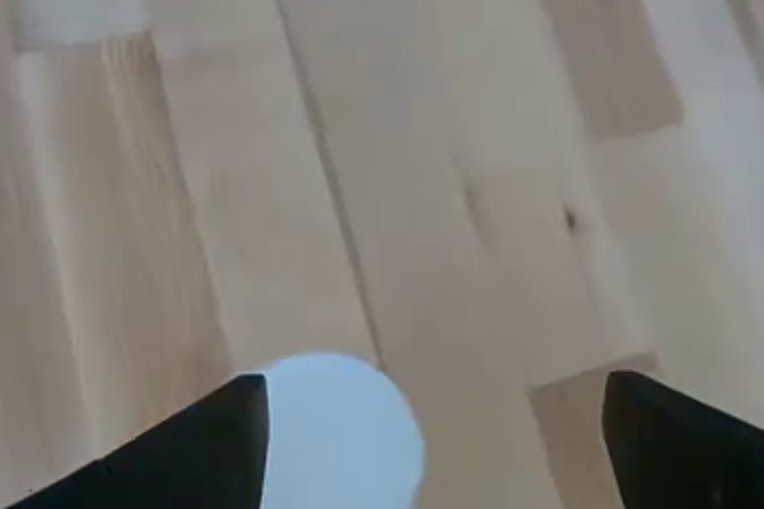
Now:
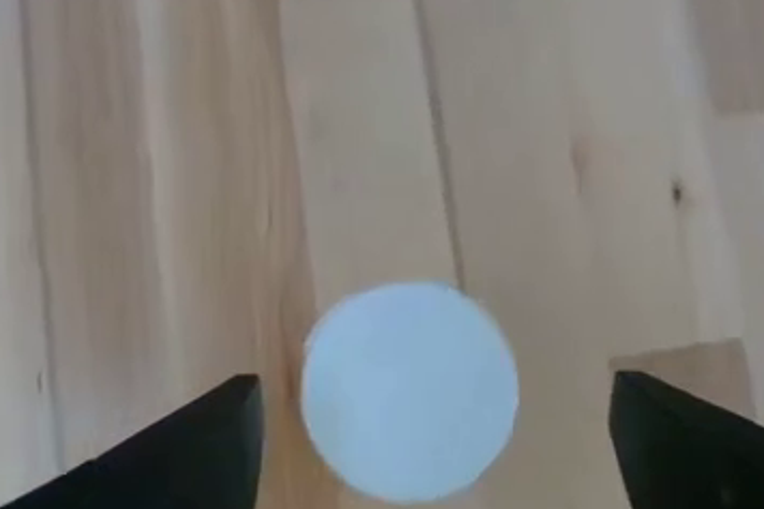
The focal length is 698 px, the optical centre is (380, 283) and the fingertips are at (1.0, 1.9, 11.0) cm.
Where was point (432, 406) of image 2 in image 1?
[337, 474]
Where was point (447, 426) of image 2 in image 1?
[354, 492]
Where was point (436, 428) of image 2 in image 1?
[344, 495]
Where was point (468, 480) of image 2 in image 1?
out of view
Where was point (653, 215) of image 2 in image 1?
[551, 245]
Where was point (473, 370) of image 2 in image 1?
[373, 432]
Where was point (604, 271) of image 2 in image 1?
[511, 305]
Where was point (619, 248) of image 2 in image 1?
[522, 280]
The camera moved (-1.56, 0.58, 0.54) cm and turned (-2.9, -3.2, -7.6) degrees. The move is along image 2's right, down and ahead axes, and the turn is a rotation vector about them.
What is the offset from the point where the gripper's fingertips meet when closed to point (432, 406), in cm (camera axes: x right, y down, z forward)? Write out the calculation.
Match in image 1: (337, 474)
Lens distortion: small
With the camera's turn undone = (337, 474) rotated by (2.9, 3.2, 7.6) degrees = (354, 431)
Shift in x = 354 - 432 = -78 px
Pixels from centre = 354 - 380 = -26 px
Depth = (focal length * move right - pixels from centre * move ahead) / shift = (698 * (-1.56) - (-26) * 0.54) / (-78) = (-1088.88 - (-14.04)) / (-78) = -1074.84 / (-78) = 13.8 cm
Right of the camera = (x - centre x) * depth / focal length = (432 - 380) * 13.8 / 698 = 1.0 cm
Down from the camera = (y - centre y) * depth / focal length = (406 - 283) * 13.8 / 698 = 2.4 cm
From the fingertips = (right, down, depth) - fingertips = (1.0, 2.4, 13.8) - (1.0, 1.9, 11.0) = (0.0, 0.5, 2.8) cm
Is that point where the fingertips would close? no
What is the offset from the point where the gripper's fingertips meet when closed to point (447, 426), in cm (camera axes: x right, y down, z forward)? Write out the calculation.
Match in image 1: (354, 492)
Lens distortion: small
With the camera's turn undone = (354, 492) rotated by (2.9, 3.2, 7.6) degrees = (368, 451)
Shift in x = 368 - 447 = -79 px
Pixels from centre = 368 - 380 = -12 px
Depth = (focal length * move right - pixels from centre * move ahead) / shift = (698 * (-1.56) - (-12) * 0.54) / (-79) = (-1088.88 - (-6.48)) / (-79) = -1082.4 / (-79) = 13.7 cm
Right of the camera = (x - centre x) * depth / focal length = (447 - 380) * 13.7 / 698 = 1.3 cm
Down from the camera = (y - centre y) * depth / focal length = (426 - 283) * 13.7 / 698 = 2.8 cm
From the fingertips = (right, down, depth) - fingertips = (1.3, 2.8, 13.7) - (1.0, 1.9, 11.0) = (0.3, 0.9, 2.7) cm
Is that point where the fingertips would close? no
